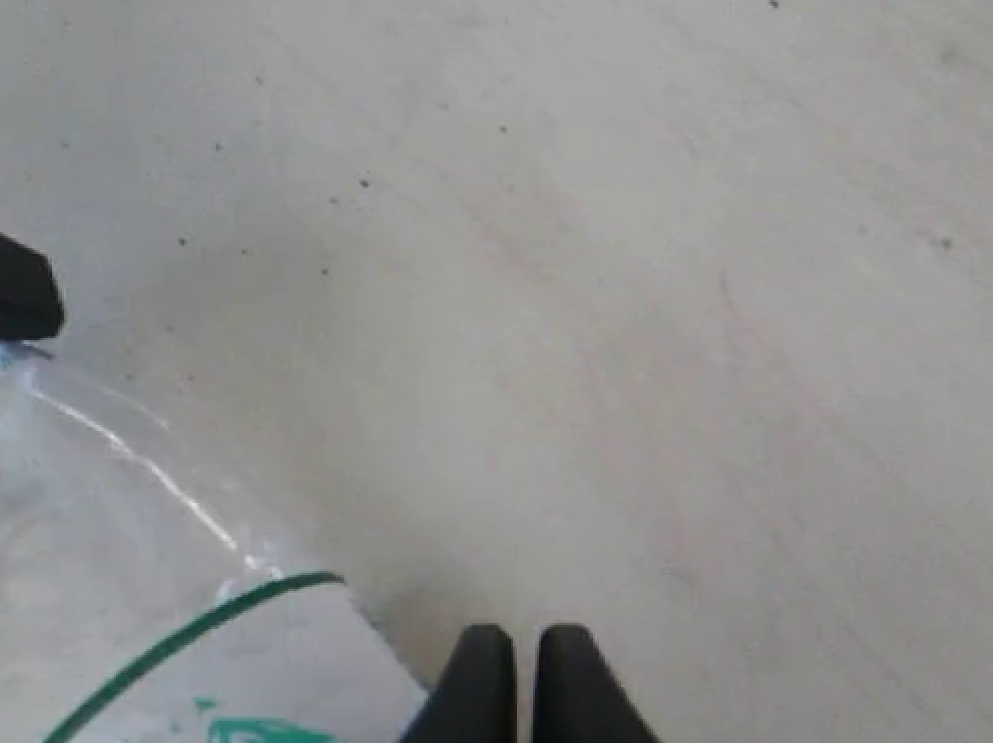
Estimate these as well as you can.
Prompt: Give the vertical distance between the gripper's pointing direction and the bottle at pixel column 166, row 714 in the hand-mounted camera view.
Response: Down by 0.3 centimeters.

Prompt: The gripper needs to line up with the bottle at pixel column 166, row 714; what side-to-side move does that take?
Response: Left by 4.4 centimeters.

